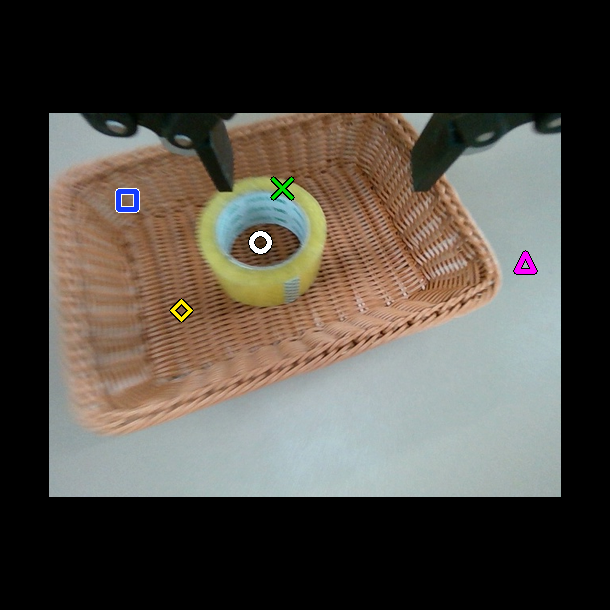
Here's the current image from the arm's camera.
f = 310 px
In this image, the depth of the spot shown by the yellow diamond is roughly 11.6 inches.
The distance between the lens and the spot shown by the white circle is 12.7 inches.
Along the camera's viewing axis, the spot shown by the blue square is 12.1 inches out.
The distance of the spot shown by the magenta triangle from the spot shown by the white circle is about 10.9 inches.
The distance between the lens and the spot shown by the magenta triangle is 12.6 inches.
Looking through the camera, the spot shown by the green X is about 11.3 inches away.
